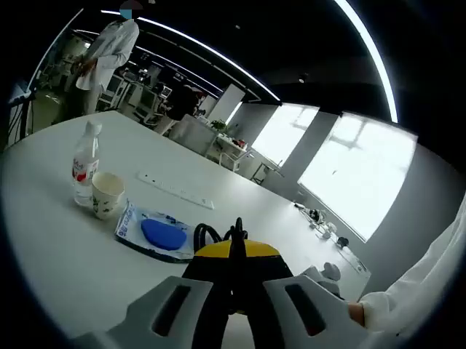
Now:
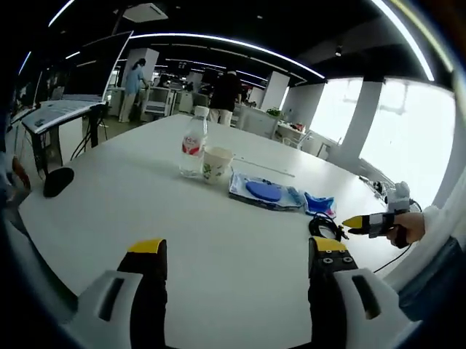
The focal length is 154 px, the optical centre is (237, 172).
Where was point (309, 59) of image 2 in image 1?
[270, 80]
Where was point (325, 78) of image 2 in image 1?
[280, 100]
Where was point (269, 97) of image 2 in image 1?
[219, 108]
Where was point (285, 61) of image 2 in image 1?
[246, 77]
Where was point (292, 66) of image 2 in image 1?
[251, 83]
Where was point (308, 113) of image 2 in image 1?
[254, 131]
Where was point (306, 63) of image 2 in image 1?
[266, 83]
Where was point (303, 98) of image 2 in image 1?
[253, 116]
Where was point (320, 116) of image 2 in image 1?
[265, 136]
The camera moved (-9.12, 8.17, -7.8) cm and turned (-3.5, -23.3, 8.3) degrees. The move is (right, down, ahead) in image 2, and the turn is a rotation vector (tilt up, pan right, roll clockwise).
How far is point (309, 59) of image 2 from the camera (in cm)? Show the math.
Same point in image 1: (270, 80)
Lens distortion: too large to triangulate
Depth ≈ 301.3 cm
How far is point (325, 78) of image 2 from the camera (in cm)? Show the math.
Same point in image 1: (280, 100)
Lens distortion: too large to triangulate
Depth ≈ 339.5 cm
